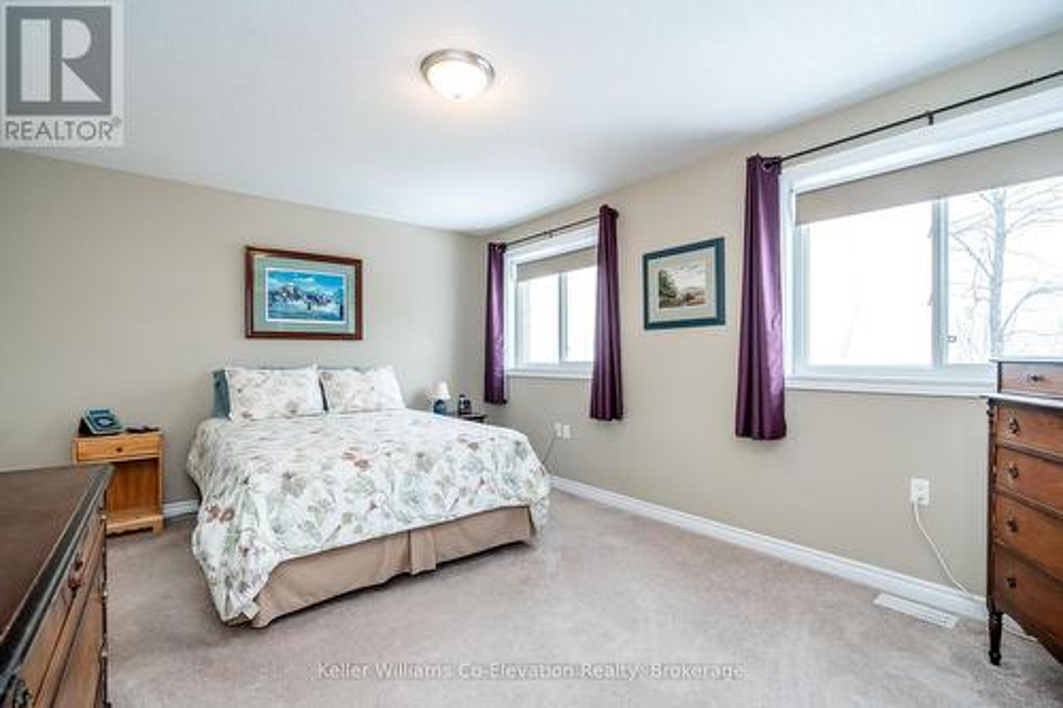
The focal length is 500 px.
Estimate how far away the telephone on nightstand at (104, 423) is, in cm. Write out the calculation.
Opposite edges: (79, 428), (123, 427)
Real size ≈ 27.9 cm
Apparent size = sqrt((123 - 79)^2 + (428 - 427)^2) = 44 px
Distance = focal length * real size / apparent size = 500 * 27.9 / 44 = 317.0 cm
